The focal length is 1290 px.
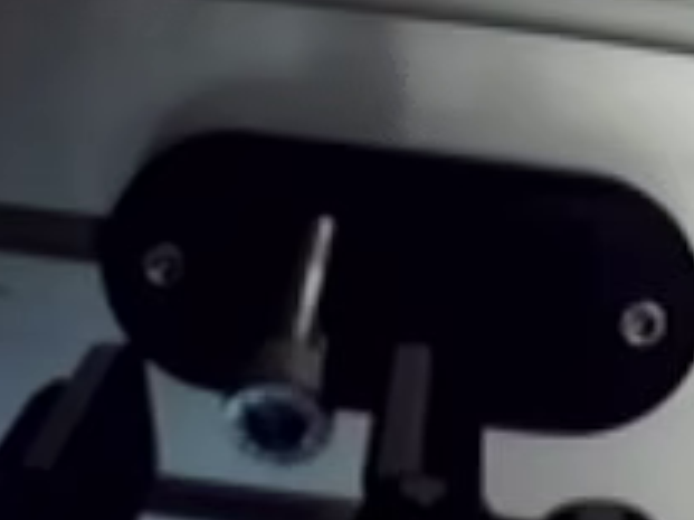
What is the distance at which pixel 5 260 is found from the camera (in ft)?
0.76

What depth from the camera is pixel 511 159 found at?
0.714 ft

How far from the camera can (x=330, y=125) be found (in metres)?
0.22

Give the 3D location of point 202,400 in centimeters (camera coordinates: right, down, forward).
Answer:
(-2.7, 2.6, 23.8)

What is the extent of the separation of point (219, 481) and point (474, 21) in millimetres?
98

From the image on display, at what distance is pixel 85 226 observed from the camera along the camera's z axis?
0.23 metres

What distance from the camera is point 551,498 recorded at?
236mm

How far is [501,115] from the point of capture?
216 millimetres

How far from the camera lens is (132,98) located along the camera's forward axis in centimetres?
22.1

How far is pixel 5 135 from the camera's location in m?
0.23

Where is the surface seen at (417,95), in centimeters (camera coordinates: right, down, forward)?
(1.2, -2.8, 21.6)

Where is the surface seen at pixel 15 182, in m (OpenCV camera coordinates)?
(-0.060, -0.014, 0.228)

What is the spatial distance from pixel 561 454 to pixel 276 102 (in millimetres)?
82

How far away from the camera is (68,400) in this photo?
155mm

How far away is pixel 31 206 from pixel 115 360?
7.4 centimetres

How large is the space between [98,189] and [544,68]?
81mm
